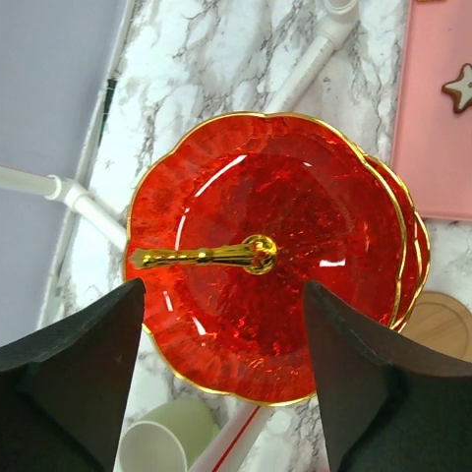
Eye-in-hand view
Q1. To slide the star cookie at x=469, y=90 away from the pale green mug, which way should I push it, right or left, from the camera's view?
A1. right

Q2. Which side border of the image, right or left, has less space between it and the star cookie?
A2. right

Q3. Do you disagree or agree: the gripper isn't to the right of the pale green mug in the wrist camera image.
A3. disagree

